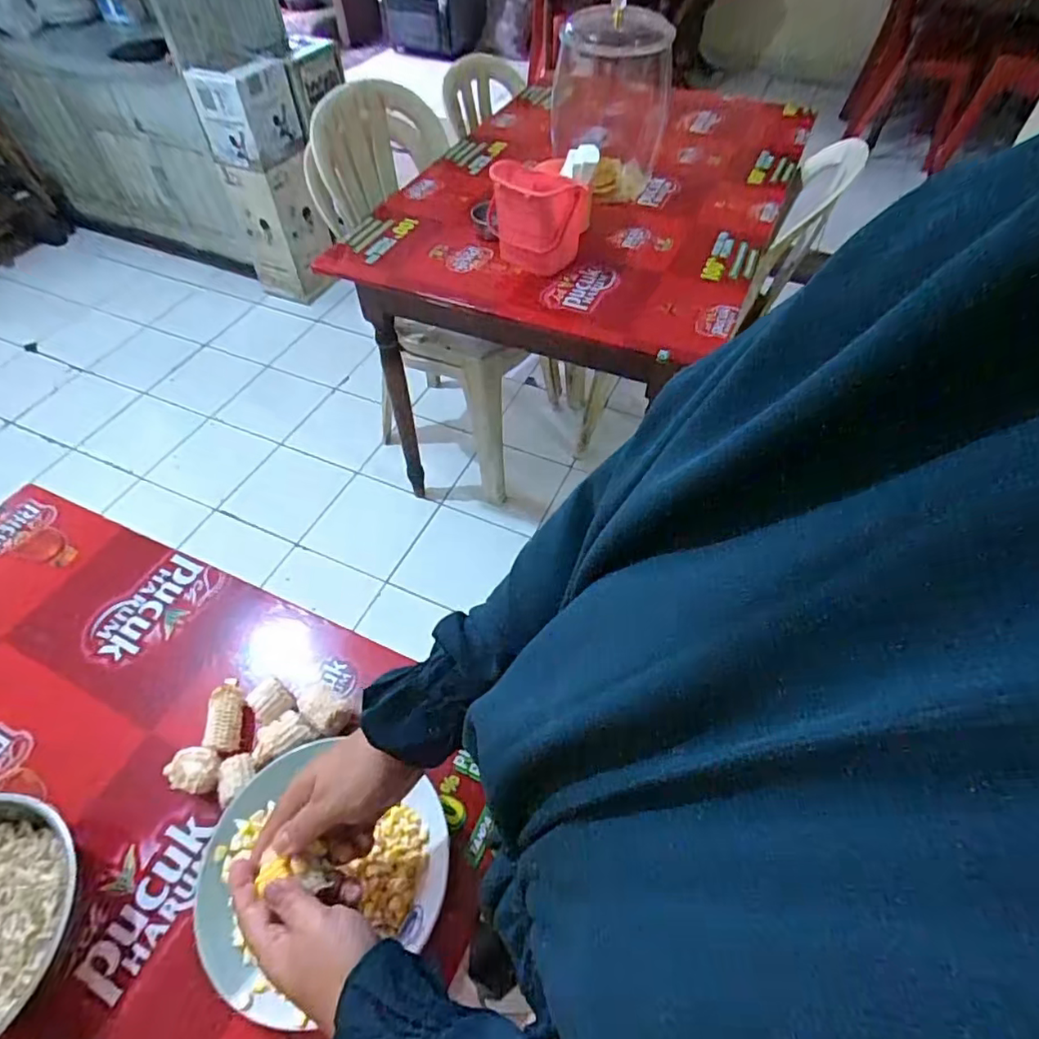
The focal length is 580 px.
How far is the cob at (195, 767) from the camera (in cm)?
55.7
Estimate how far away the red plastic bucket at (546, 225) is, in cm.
108.2
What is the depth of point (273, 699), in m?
0.58
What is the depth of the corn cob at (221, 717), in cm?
59.8
